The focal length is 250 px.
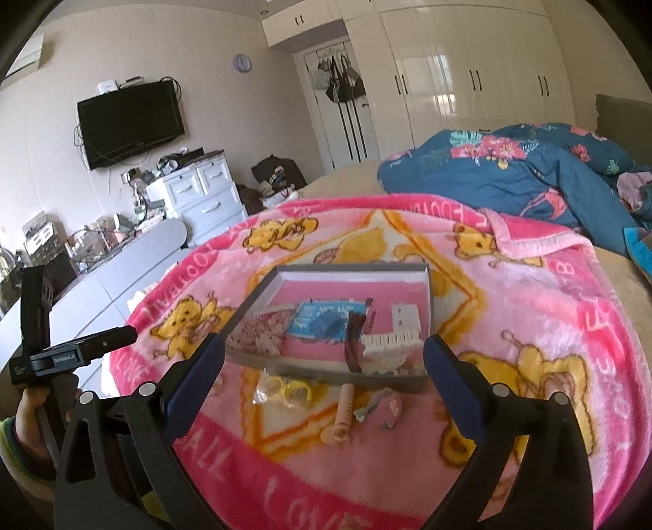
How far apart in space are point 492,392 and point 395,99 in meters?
2.81

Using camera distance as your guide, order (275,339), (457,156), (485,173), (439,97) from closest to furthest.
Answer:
(275,339) → (485,173) → (457,156) → (439,97)

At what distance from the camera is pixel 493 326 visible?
29.2cm

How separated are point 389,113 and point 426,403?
274.7 cm

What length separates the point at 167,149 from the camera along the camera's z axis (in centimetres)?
141.1

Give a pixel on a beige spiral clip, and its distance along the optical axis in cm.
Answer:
(344,412), 24.2 cm

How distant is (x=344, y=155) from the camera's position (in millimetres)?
3327

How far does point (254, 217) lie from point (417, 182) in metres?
0.53

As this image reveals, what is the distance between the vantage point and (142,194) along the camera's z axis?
125.4 centimetres

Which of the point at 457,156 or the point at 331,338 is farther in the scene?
the point at 457,156

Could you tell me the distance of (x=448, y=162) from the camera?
0.57 meters

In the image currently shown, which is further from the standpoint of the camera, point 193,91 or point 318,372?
point 193,91

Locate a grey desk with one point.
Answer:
(102,285)

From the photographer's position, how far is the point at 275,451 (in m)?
0.22

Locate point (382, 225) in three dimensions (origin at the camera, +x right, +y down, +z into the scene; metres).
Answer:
(0.154, -0.112, 0.638)

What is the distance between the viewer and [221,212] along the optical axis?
1595mm

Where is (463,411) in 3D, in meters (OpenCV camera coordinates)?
(0.049, 0.050, 0.067)

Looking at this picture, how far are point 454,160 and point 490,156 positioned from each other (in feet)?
0.35

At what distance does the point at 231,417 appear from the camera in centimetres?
26.8
